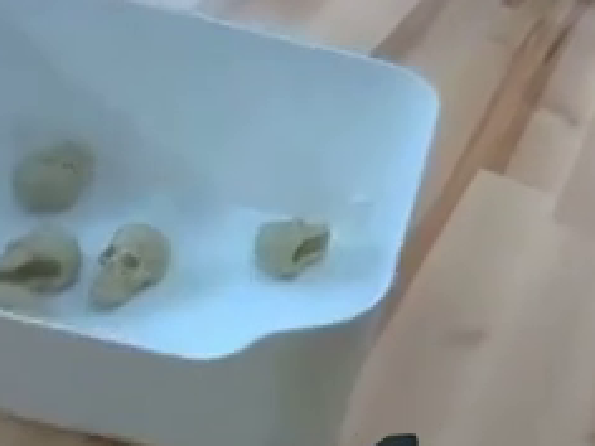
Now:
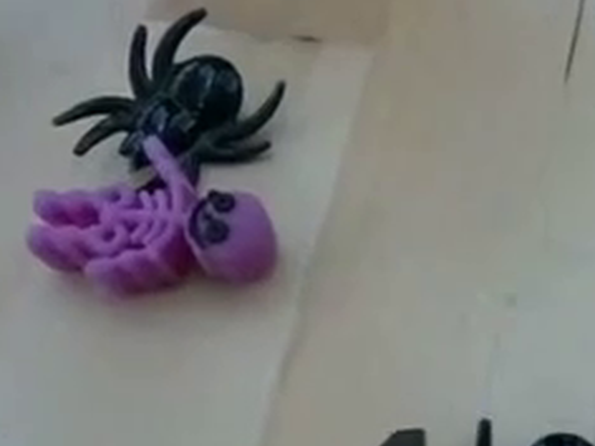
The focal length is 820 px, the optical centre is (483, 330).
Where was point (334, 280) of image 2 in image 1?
out of view
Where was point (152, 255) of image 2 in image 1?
out of view
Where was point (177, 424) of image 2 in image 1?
out of view
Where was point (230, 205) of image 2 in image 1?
out of view
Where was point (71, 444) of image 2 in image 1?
out of view
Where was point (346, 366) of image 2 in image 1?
out of view
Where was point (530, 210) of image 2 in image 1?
out of view
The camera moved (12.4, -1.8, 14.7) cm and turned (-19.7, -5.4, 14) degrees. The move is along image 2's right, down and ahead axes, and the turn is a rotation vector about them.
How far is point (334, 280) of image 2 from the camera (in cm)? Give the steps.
In image 1: out of view, so can't triangulate
Depth ≈ 12.3 cm
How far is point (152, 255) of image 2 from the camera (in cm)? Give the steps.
In image 1: out of view, so can't triangulate
Depth ≈ 11.5 cm
